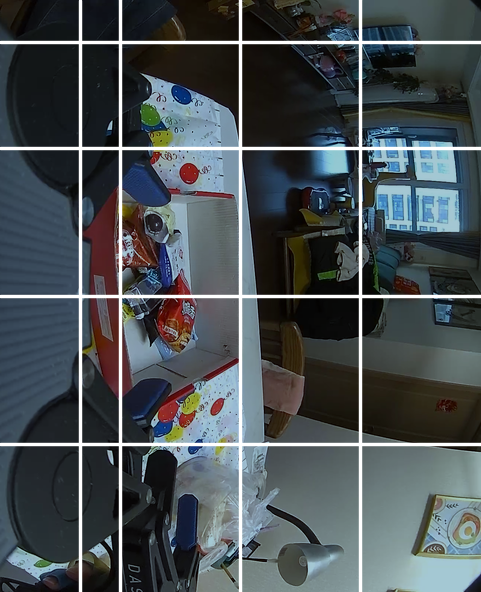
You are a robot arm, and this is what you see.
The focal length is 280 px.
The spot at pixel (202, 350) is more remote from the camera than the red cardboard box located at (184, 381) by 120 millimetres.
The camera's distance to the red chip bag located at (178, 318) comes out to 403 millimetres.
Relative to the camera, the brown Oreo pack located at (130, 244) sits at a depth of 333 millimetres.
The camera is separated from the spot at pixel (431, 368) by 1719 millimetres.
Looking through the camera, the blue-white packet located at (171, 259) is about 384 millimetres away.
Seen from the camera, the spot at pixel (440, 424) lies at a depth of 1800 millimetres.
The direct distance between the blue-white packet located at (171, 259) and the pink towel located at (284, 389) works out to 728 millimetres.
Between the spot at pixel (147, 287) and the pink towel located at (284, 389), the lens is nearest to the spot at pixel (147, 287).
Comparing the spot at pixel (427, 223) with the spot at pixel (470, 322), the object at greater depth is the spot at pixel (427, 223).
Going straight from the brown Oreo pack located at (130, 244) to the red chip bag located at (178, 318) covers 132 millimetres.
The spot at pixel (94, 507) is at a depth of 50 millimetres.
